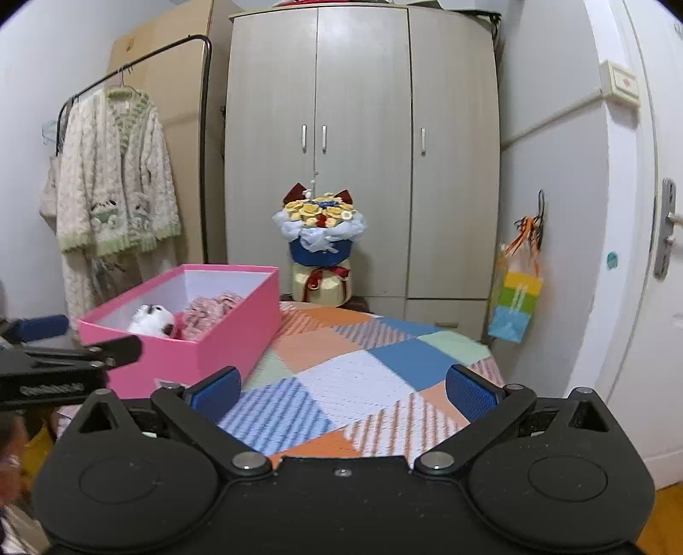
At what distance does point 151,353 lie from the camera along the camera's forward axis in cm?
28.8

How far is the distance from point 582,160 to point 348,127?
2.556ft

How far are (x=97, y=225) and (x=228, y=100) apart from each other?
0.668 metres

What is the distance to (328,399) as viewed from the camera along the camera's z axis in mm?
380

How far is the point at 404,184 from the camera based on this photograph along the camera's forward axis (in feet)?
3.521

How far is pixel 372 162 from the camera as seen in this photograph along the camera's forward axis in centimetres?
105.6

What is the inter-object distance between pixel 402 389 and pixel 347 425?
3.96 inches

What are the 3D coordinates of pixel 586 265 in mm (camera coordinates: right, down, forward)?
(533, -69, 541)

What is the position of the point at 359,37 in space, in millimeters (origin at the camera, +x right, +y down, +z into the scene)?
(65, -968, 891)

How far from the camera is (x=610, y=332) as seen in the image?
51.1 centimetres

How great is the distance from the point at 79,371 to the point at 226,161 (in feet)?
3.754

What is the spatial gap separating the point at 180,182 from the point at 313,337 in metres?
1.094

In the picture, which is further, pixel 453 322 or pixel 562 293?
pixel 453 322

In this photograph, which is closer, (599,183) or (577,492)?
(577,492)

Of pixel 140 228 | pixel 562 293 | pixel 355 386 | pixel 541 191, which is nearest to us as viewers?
pixel 355 386

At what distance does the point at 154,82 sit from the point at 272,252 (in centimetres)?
106.7

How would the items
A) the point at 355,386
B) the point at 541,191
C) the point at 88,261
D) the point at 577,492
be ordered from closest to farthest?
the point at 577,492 < the point at 355,386 < the point at 541,191 < the point at 88,261

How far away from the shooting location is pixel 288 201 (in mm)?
970

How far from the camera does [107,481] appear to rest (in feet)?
0.126

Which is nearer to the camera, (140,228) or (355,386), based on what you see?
(355,386)

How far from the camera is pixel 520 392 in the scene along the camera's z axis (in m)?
0.087

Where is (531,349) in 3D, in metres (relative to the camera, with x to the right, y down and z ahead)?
(0.550, 0.149, 0.798)

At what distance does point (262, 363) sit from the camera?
45.6 centimetres
